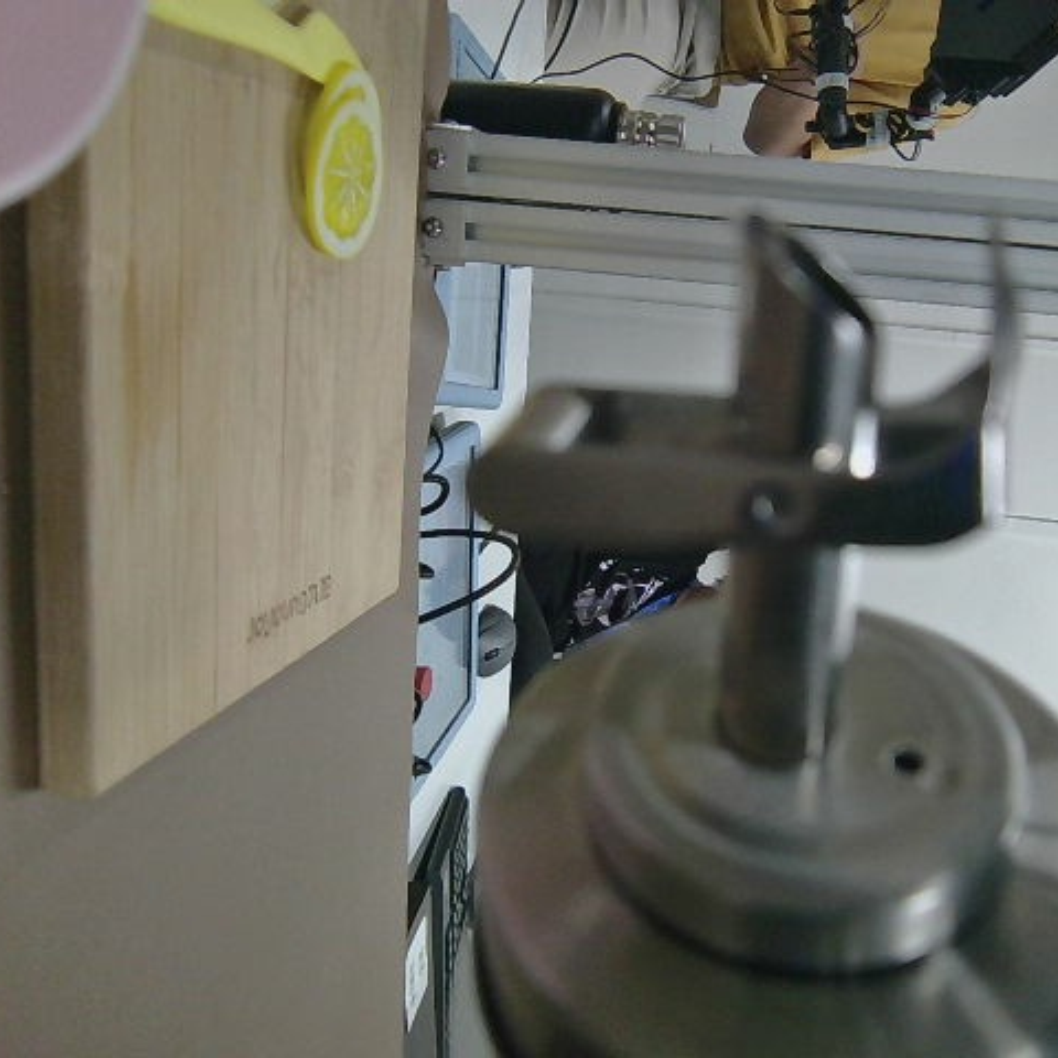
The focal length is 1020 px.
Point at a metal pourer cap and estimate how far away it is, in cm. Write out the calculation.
Location: (638, 126)
Edge pixels: (617, 125), (683, 134)
Size in the image = √((683 − 617)² + (134 − 125)²) = 67 px
Actual size ≈ 3.9 cm
Depth = focal length × actual size / size in the image = 1020 × 3.9 / 67 = 59.4 cm
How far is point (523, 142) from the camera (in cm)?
50.5
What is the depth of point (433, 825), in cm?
105.8
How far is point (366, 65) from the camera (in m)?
0.402
